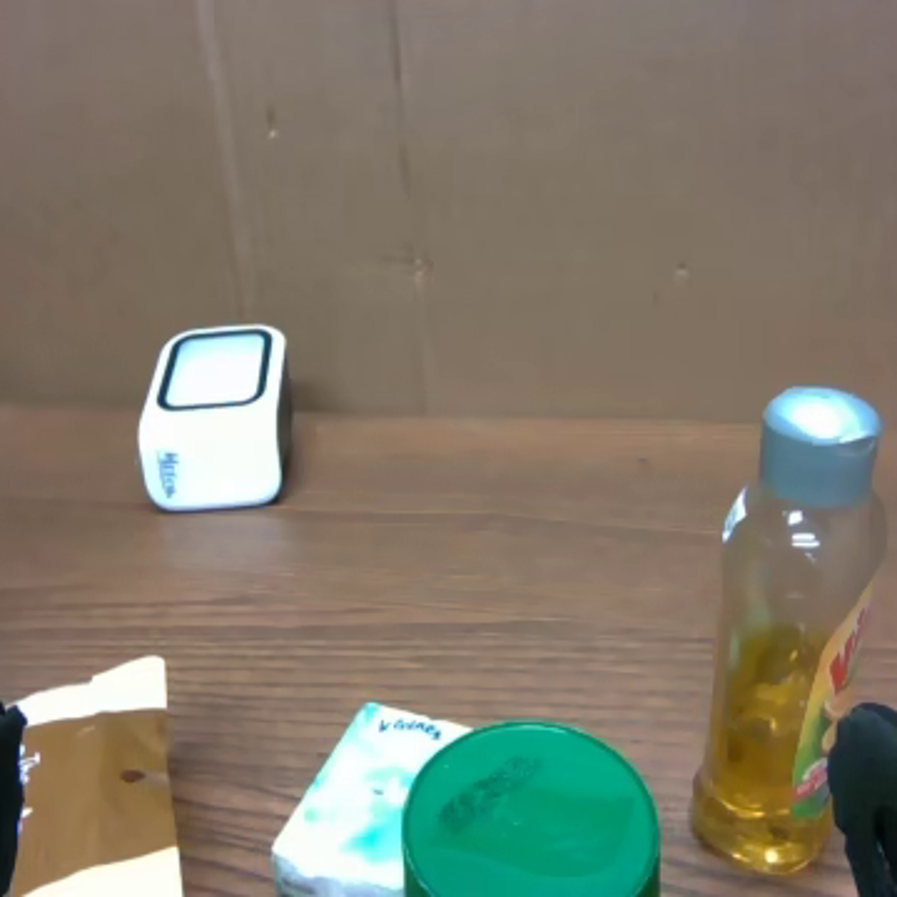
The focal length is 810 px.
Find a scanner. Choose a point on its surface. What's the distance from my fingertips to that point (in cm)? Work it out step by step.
Where the fingertips would meet: pixel (444, 741), depth ≈ 9.5 cm
Scanner: pixel (215, 417), depth ≈ 51.7 cm
Ahead = object depth - fingertip depth = 51.7 - 9.5 = 42.2 cm
Right of the fingertips ≈ -14.7 cm
Down from the fingertips ≈ -5.2 cm
Total distance = √(ahead² + right² + down²) = √(42.2² + (-14.7)² + (-5.2)²) = 45.0 cm
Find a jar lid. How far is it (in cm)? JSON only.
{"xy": [529, 811], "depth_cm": 20.8}
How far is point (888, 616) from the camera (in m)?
0.394
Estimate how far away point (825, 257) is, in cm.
54.4
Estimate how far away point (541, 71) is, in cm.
53.4
